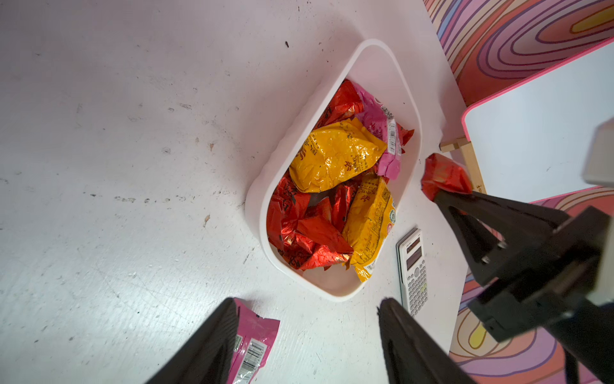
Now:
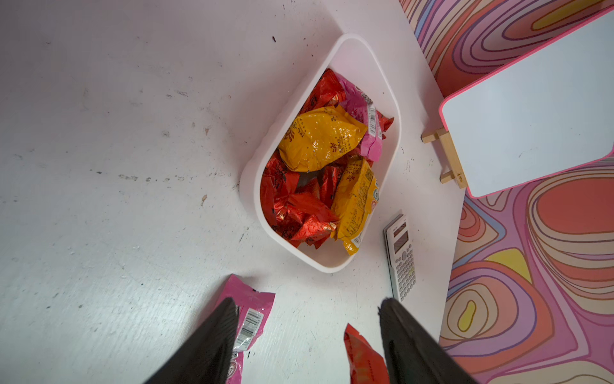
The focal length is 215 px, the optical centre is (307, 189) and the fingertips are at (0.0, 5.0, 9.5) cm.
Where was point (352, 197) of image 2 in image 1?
[367, 221]
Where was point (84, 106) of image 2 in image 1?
[78, 123]
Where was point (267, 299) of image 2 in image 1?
[271, 327]
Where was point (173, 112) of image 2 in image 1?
[175, 127]
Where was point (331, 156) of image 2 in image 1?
[345, 175]
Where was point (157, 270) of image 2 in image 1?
[155, 297]
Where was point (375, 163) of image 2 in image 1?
[391, 180]
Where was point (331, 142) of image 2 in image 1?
[346, 160]
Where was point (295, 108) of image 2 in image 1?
[308, 125]
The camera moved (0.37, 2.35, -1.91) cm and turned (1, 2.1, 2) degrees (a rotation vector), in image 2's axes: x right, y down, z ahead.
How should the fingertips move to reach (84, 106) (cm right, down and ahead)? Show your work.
Match in image 1: (78, 123)
Lens distortion: small
With the camera's turn undone = (78, 123) rotated by (-1, -2.1, -2) degrees = (59, 133)
Shift in y = 133 − 106 = 27 px
Pixels from centre = 133 − 189 = -56 px
Depth = (focal length × move down − pixels from centre × move ahead) ÷ shift = (215 × 2.35 − (-56) × (-1.91)) ÷ 27 = (505.25 − 106.96) ÷ 27 = 398.29 ÷ 27 = 14.8 cm
Right of the camera ≈ -15.4 cm
Down from the camera ≈ -5.3 cm
Offset = (right, down, depth) − fingertips = (-15.4, -5.3, 14.8) − (0.0, 5.0, 9.5) = (-15.4, -10.3, 5.3) cm
Would the fingertips close on that exact spot? no
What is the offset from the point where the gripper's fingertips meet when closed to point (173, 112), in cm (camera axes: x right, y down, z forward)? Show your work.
Match in image 1: (175, 127)
Lens distortion: small
With the camera's turn undone = (175, 127) rotated by (-1, -2.1, -2) degrees = (162, 134)
Shift in y = 134 − 112 = 22 px
Pixels from centre = 134 − 189 = -55 px
Depth = (focal length × move down − pixels from centre × move ahead) ÷ shift = (215 × 2.35 − (-55) × (-1.91)) ÷ 22 = (505.25 − 105.05) ÷ 22 = 400.2 ÷ 22 = 18.2 cm
Right of the camera ≈ -11.4 cm
Down from the camera ≈ -6.1 cm
Offset = (right, down, depth) − fingertips = (-11.4, -6.1, 18.2) − (0.0, 5.0, 9.5) = (-11.4, -11.1, 8.7) cm
Would the fingertips close on that exact spot? no
